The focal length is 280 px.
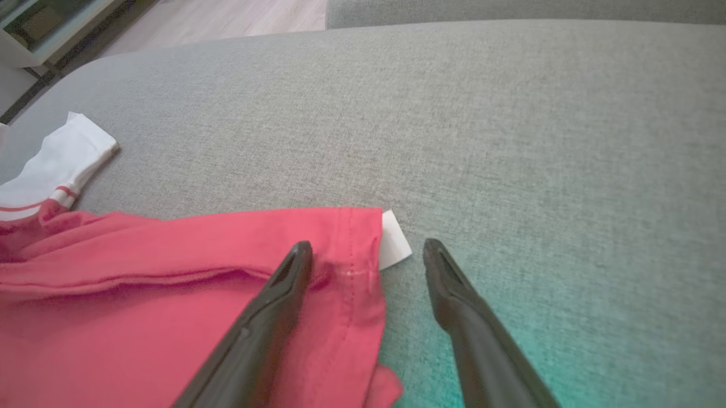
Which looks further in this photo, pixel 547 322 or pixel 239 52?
pixel 239 52

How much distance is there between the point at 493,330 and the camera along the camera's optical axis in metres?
0.066

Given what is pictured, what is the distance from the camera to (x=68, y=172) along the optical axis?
22.1 centimetres

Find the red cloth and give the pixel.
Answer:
(142, 283)

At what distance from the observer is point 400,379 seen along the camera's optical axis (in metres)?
0.097

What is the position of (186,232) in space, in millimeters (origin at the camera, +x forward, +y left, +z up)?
(133, 85, -3)

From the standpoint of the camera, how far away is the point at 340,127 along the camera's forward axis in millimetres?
166

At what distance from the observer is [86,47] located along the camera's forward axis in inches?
58.43

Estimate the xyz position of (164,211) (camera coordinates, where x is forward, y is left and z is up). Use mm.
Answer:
(170, 123, 10)

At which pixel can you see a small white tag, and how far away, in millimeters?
[395, 240], 120 millimeters

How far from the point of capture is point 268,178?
0.520ft

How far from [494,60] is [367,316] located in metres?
0.171

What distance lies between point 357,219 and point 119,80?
406 millimetres

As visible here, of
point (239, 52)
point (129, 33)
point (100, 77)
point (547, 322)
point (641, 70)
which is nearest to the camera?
point (547, 322)

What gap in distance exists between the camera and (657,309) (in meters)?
0.088

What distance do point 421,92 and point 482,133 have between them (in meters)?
0.050

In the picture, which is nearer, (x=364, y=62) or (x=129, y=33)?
(x=364, y=62)

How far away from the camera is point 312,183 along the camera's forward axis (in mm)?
148

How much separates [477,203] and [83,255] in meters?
0.198
